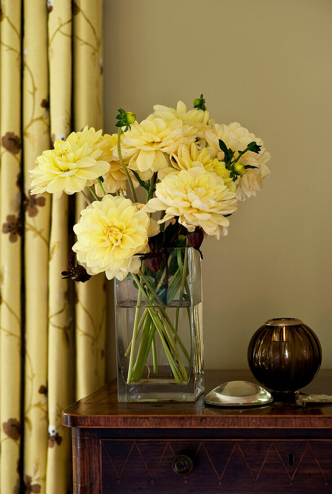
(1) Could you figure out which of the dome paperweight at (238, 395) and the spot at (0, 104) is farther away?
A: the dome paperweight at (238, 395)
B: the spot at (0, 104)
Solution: B
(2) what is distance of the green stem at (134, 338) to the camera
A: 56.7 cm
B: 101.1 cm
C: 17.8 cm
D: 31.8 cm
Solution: B
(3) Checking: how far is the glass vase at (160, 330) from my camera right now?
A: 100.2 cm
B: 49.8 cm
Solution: A
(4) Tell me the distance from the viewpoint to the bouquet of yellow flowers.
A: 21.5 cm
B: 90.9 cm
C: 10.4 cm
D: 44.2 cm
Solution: B
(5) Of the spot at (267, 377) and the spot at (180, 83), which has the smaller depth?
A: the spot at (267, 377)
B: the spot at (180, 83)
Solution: A
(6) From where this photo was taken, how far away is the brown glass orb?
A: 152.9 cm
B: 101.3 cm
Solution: B
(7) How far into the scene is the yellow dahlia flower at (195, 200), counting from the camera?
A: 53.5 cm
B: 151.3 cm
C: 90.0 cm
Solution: C
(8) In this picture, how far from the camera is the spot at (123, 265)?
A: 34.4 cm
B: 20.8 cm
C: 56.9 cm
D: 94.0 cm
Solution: D
